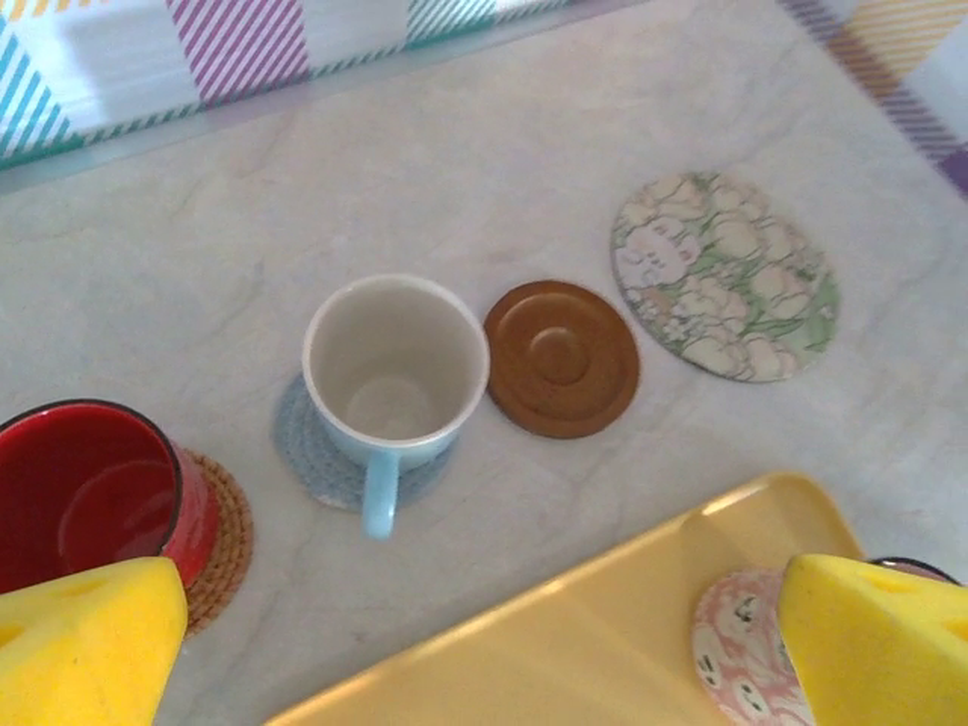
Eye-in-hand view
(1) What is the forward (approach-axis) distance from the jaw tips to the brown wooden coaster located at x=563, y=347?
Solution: The brown wooden coaster located at x=563, y=347: 0.293m.
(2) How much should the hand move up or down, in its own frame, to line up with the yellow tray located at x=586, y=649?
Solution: In the gripper's own frame, the vertical correction needed to align with the yellow tray located at x=586, y=649 is 0.216m down.
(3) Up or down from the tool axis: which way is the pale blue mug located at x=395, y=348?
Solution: For pointing at the pale blue mug located at x=395, y=348, the required vertical shift in the gripper's own frame is down.
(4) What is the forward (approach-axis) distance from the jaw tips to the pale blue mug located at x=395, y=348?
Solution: The pale blue mug located at x=395, y=348: 0.230m.
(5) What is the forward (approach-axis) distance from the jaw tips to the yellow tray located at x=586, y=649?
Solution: The yellow tray located at x=586, y=649: 0.159m.
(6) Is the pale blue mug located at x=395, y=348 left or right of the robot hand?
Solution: I'm going with left.
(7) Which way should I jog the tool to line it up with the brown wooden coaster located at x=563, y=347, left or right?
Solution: My answer: right.
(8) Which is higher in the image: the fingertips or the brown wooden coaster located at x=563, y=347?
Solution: The brown wooden coaster located at x=563, y=347 is higher in the image.
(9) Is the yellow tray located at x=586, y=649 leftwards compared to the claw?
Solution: No.
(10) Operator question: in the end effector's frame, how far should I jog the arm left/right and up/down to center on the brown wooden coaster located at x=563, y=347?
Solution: Move the gripper 0.058m to the right and 0.091m down.
